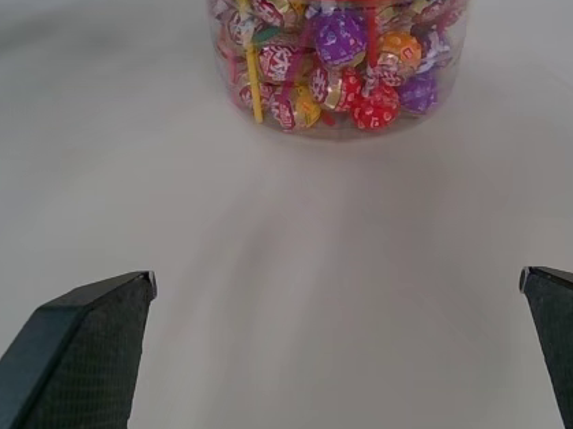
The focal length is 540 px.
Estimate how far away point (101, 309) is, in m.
0.08
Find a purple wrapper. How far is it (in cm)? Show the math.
Position in the image: (341, 30)
Edges: (313, 38), (367, 38)
Apparent size = 367 - 313 = 54 px
True size ~ 2.4 cm
Distance from the camera = focal length * true size / apparent size = 540 * 2.4 / 54 = 24.0 cm
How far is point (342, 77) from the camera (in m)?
0.25
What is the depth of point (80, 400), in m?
0.07
